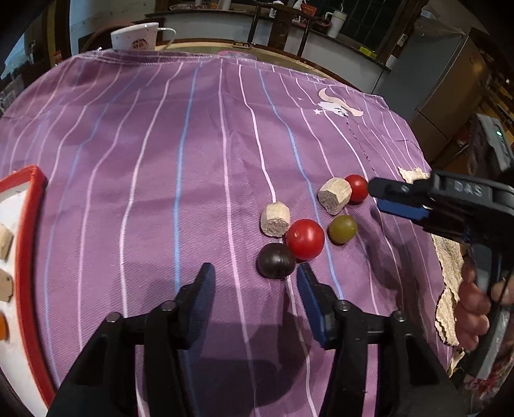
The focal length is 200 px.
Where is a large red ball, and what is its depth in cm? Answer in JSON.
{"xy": [305, 235], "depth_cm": 14.1}
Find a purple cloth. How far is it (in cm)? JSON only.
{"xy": [163, 157], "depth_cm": 17.0}
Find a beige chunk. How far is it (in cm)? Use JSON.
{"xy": [334, 194], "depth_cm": 17.5}
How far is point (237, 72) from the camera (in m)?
0.296
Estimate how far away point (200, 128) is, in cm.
19.9
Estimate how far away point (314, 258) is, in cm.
16.1
